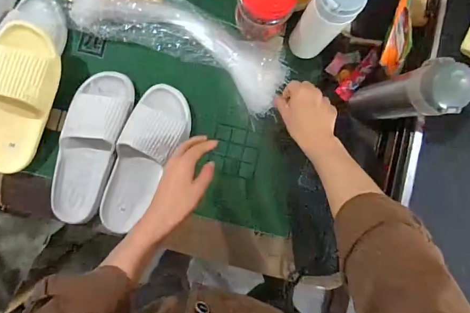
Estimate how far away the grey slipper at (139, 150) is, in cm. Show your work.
Edge pixels: (180, 91), (101, 224)
Actual span across the view ≈ 26.9 cm
Span in the image = √((180 − 101)² + (224 − 91)²) = 155 px
Focal length ≈ 350 px
Depth = focal length × actual span / span in the image = 350 × 26.9 / 155 = 60.7 cm
